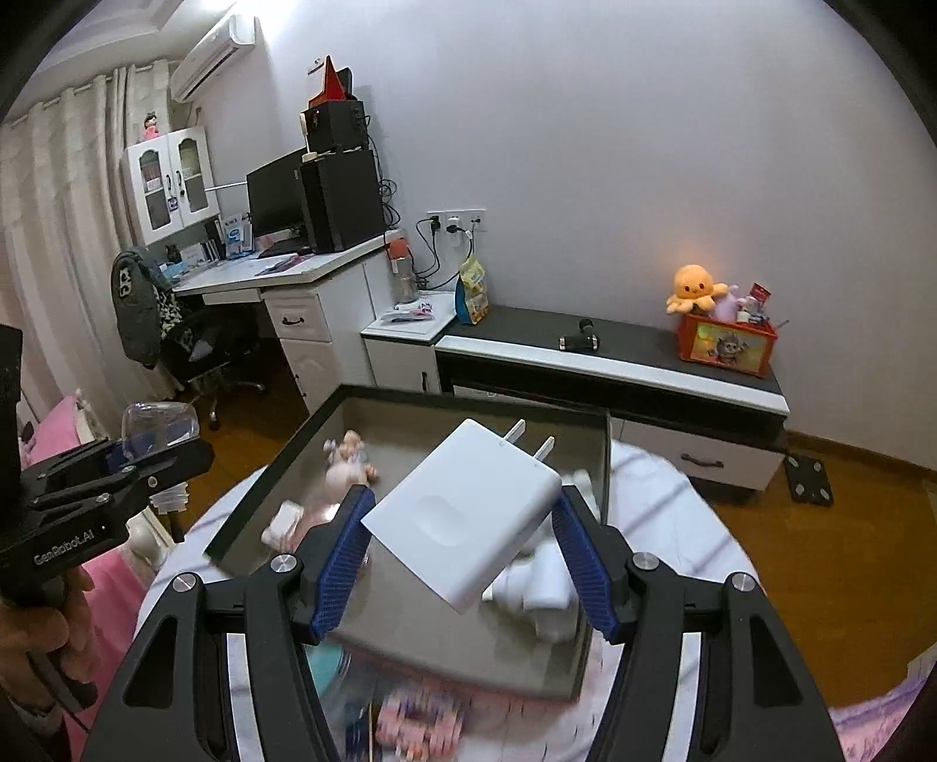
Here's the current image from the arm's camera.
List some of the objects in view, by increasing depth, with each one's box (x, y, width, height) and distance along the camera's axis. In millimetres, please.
gray storage box: [207, 386, 403, 315], 228 mm
pink doll figurine: [323, 430, 55, 73], 303 mm
red toy box: [677, 313, 100, 64], 848 mm
orange octopus plush: [666, 264, 63, 50], 879 mm
black computer tower: [300, 149, 86, 104], 1115 mm
yellow snack bag: [455, 253, 35, 72], 1260 mm
black computer monitor: [247, 149, 58, 88], 1293 mm
black office chair: [160, 305, 106, 125], 1451 mm

